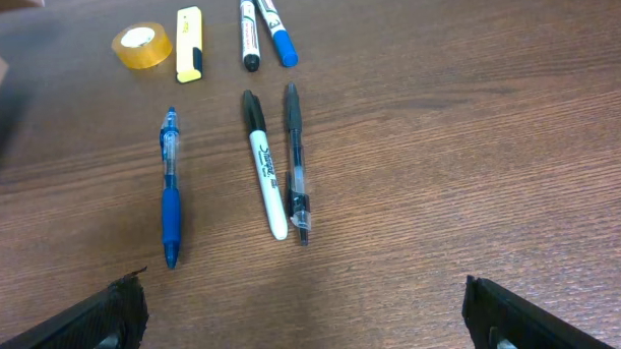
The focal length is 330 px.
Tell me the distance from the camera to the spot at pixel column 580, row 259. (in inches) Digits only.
7
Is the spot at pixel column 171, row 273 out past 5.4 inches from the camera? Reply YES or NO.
YES
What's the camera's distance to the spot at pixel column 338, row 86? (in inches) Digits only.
11
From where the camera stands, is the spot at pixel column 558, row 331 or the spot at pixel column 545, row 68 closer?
spot at pixel column 558, row 331
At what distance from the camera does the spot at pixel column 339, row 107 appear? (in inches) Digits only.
10
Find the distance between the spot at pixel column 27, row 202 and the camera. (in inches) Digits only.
10
